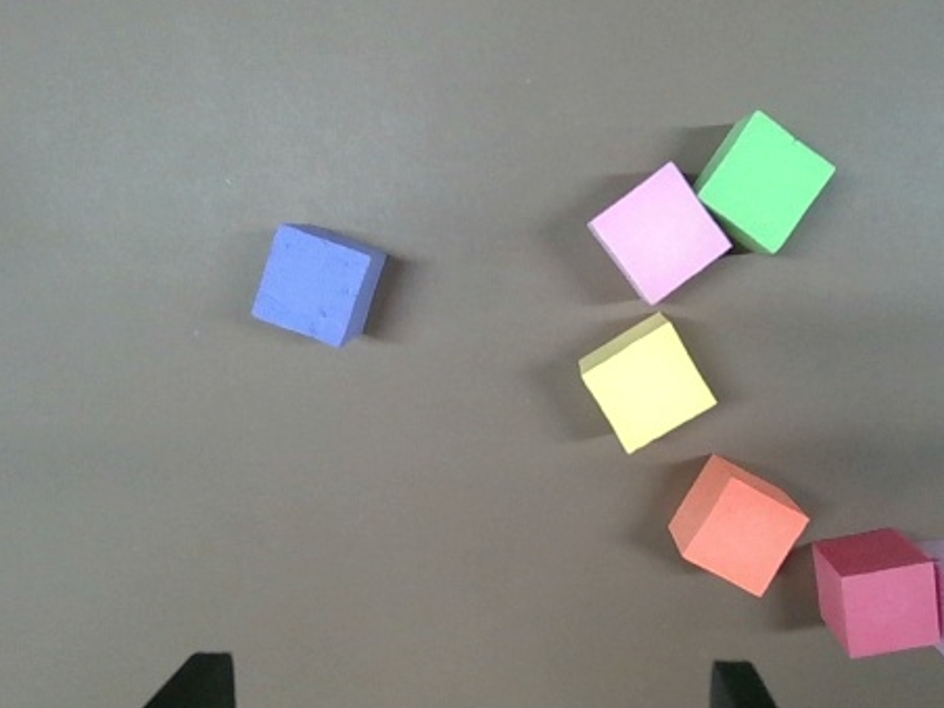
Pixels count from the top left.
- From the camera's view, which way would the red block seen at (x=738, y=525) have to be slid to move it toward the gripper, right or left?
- Left.
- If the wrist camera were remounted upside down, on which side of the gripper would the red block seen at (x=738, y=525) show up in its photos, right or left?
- Left.
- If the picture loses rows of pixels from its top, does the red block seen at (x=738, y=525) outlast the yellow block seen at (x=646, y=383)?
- Yes.
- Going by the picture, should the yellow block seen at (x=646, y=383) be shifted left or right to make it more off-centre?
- Right.
